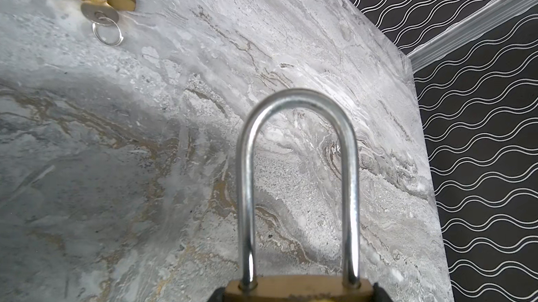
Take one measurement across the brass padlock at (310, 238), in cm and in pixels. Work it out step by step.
True size ≈ 4.2 cm
Edges: (238, 240), (359, 238)
Apparent size = √((359 − 238)² + (240 − 238)²) = 121 px
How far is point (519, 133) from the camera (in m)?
0.460
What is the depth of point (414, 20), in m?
0.538
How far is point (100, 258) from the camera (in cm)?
14.1
